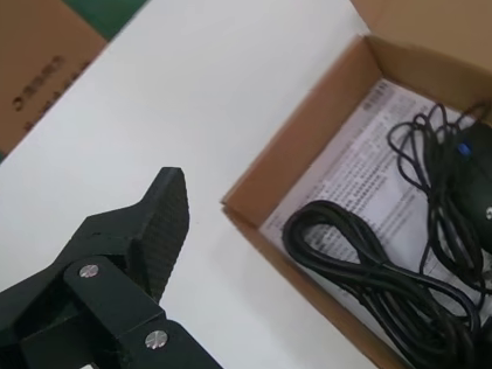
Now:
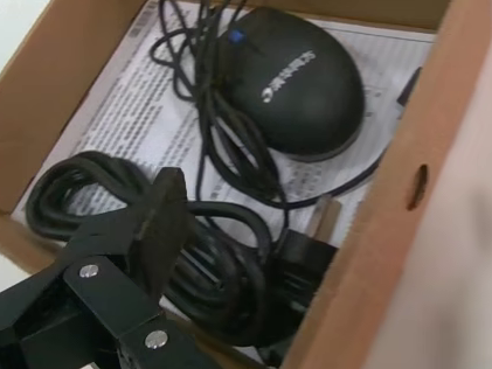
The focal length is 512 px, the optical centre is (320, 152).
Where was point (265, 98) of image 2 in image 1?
[488, 215]
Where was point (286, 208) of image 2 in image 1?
[483, 292]
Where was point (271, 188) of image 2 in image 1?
[476, 275]
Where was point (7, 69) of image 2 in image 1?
[283, 131]
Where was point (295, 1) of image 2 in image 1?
out of view
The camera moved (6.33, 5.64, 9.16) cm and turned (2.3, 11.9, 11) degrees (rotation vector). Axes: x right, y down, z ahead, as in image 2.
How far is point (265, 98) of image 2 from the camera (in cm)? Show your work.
Match in image 1: (488, 215)
Lens distortion: small
Without the rotation = (488, 215) rotated by (-2.3, -11.9, -11) degrees = (388, 211)
Parallax in x = 388 - 265 = 123 px
Pixels from centre = 388 - 320 = 68 px
Depth = (focal length * move right - pixels from centre * move ahead) / parallax = (512 * 6.33 - 68 * 9.16) / 123 = (3240.96 - 622.88) / 123 = 2618.08 / 123 = 21.3 cm
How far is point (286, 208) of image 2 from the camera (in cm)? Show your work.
Match in image 1: (483, 292)
Lens distortion: small
Without the rotation = (483, 292) rotated by (-2.3, -11.9, -11) degrees = (398, 284)
Parallax in x = 398 - 286 = 112 px
Pixels from centre = 398 - 320 = 78 px
Depth = (focal length * move right - pixels from centre * move ahead) / parallax = (512 * 6.33 - 78 * 9.16) / 112 = (3240.96 - 714.48) / 112 = 2526.48 / 112 = 22.6 cm
